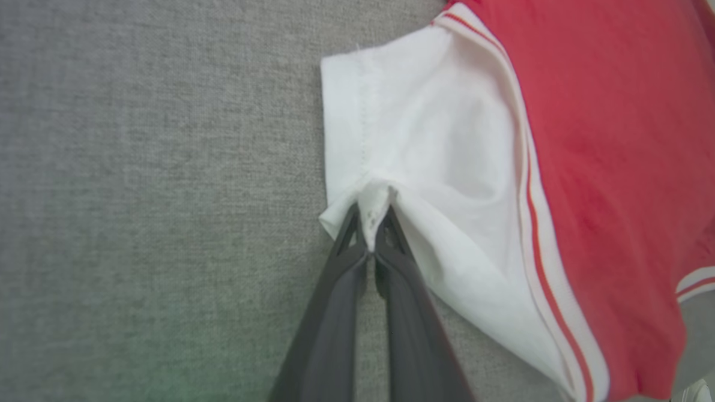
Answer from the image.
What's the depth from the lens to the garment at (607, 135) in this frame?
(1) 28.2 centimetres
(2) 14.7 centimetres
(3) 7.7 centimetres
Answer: 2
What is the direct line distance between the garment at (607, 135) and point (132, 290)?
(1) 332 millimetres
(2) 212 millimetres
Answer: 2
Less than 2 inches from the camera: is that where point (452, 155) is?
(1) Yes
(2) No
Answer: 2
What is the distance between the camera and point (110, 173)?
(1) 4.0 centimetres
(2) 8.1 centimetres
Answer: 2
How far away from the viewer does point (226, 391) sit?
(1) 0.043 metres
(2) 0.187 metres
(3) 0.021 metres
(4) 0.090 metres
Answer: 4
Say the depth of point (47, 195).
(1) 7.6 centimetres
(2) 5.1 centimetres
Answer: 1
